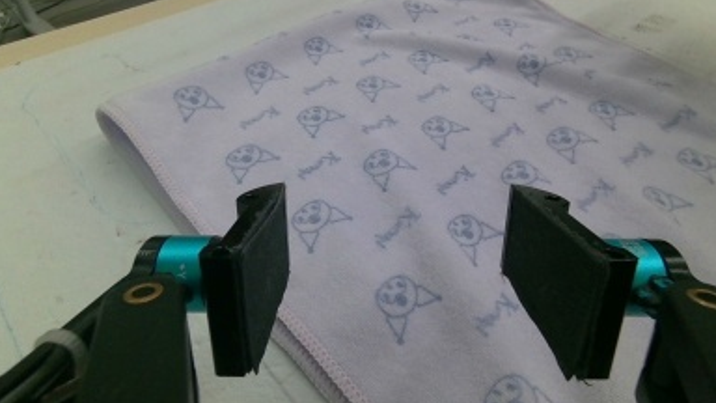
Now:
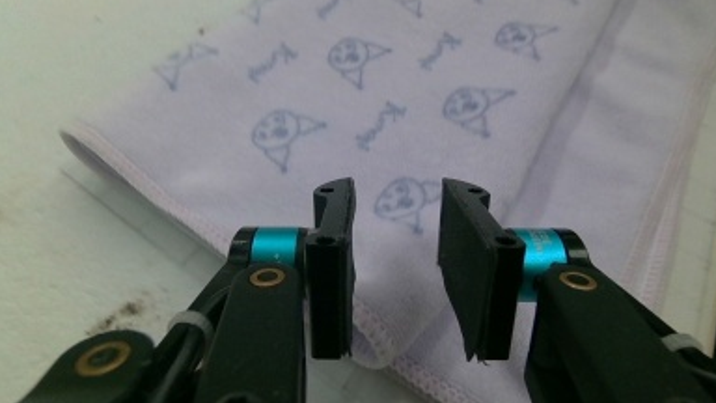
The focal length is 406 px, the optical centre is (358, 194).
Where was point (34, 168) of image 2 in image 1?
hidden
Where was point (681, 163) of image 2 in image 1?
out of view
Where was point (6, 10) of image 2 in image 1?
[191, 133]
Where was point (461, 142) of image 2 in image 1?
hidden
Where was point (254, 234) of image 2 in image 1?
on the gripper
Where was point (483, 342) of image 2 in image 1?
on the gripper
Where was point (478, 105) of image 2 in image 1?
hidden
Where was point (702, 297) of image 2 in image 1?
out of view
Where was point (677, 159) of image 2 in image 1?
out of view
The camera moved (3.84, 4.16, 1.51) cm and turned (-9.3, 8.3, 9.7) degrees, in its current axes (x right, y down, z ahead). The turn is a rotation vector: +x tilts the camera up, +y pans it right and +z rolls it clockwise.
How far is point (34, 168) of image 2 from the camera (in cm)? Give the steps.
Same point in image 1: hidden, so can't triangulate
Depth ≈ 16.3 cm
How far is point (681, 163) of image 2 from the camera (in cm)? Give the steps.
Same point in image 1: out of view, so can't triangulate
Depth ≈ 18.7 cm
